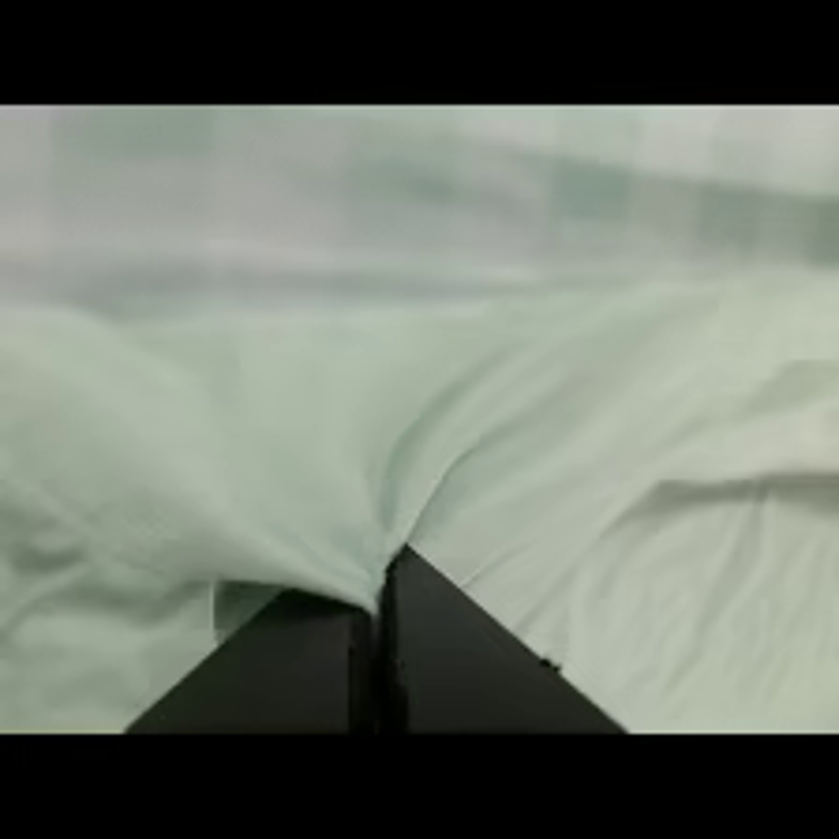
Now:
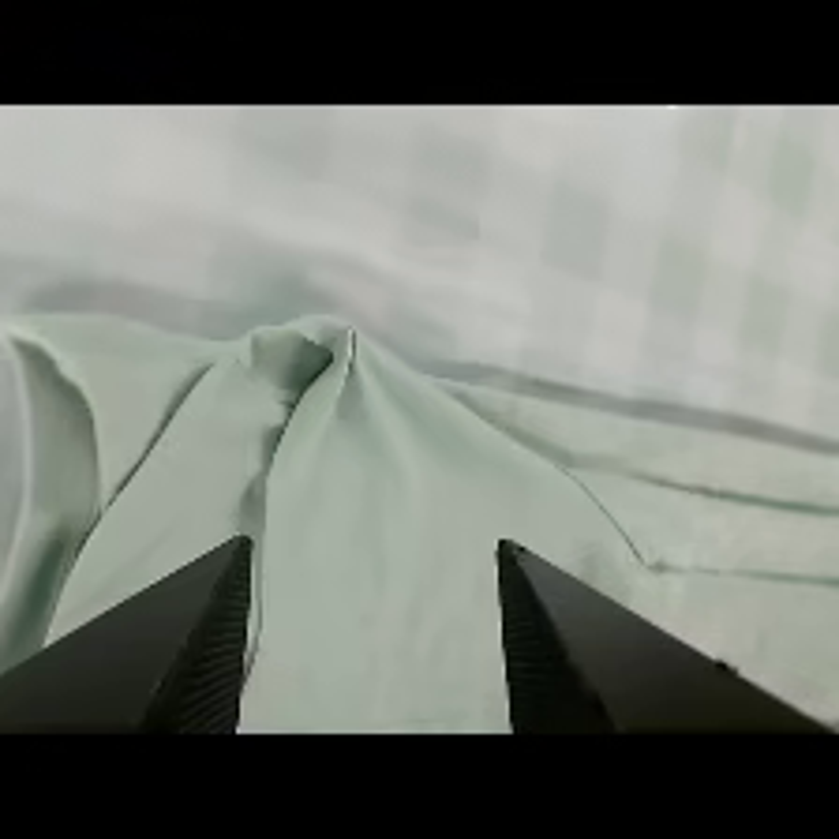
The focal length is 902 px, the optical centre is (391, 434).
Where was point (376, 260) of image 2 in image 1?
[309, 255]
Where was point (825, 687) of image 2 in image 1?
out of view
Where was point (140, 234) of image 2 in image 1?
out of view
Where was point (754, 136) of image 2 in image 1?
out of view
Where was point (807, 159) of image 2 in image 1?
out of view
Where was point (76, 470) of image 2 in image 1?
out of view
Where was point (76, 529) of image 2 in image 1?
out of view
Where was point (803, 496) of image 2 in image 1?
out of view
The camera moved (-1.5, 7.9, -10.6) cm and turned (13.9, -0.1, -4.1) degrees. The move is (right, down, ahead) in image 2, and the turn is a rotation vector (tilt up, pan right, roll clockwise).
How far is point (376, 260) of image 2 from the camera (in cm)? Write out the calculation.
Same point in image 1: (309, 255)
Lens distortion: small
With the camera's turn undone = (309, 255) rotated by (-13.9, 0.1, 4.1) degrees = (317, 471)
Disparity in y = 471 - 260 = 211 px
Pixels from centre = 471 - 434 = 37 px
Depth = (focal length × move down - pixels from centre × move ahead) / disparity = (902 × 7.9 - 37 × (-10.6)) / 211 = (7125.8 - (-392.2)) / 211 = 7518 / 211 = 35.6 cm
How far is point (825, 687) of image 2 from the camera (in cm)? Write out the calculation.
Same point in image 1: out of view, so can't triangulate
Estimated depth ≈ 55.5 cm
